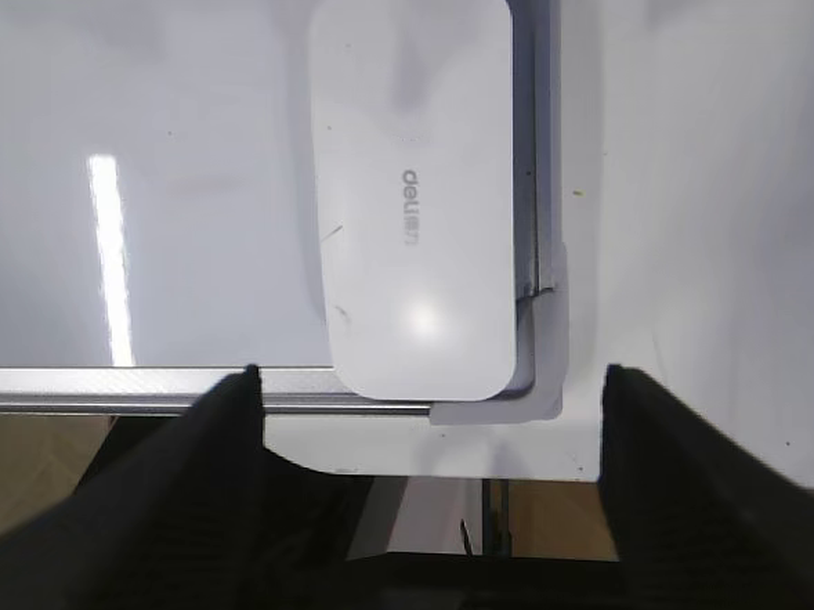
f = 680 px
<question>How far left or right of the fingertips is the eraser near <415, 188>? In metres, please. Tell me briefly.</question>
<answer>0.002 m to the left, approximately.</answer>
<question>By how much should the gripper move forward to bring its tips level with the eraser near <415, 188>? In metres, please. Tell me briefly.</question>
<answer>Something like 0.095 m.</answer>
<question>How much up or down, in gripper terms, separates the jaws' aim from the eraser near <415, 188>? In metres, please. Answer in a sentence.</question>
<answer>The eraser near <415, 188> is 0.012 m up.</answer>
